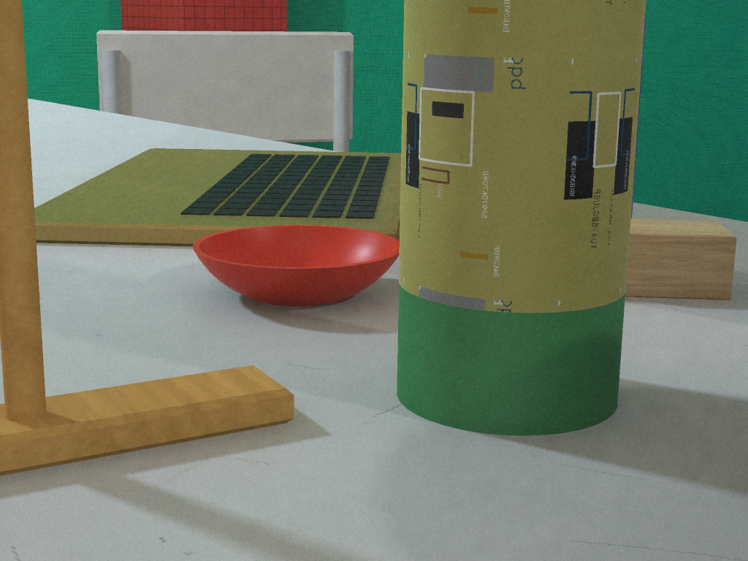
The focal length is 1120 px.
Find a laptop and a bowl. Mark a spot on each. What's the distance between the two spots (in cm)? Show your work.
Laptop: pixel (224, 196), depth ≈ 70.1 cm
Bowl: pixel (297, 254), depth ≈ 55.2 cm
Offset in the image plane ≈ 6.9 cm
Depth offset = 70.1 − 55.2 = 14.9 cm
Distance = √(offset in the image plane² + depth offset²) = √(6.9² + 14.9²) = 16.4 cm
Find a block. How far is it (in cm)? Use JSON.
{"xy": [680, 259], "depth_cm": 51.6}
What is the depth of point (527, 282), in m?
0.34
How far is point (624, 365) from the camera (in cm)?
42.2
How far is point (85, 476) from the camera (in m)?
0.32
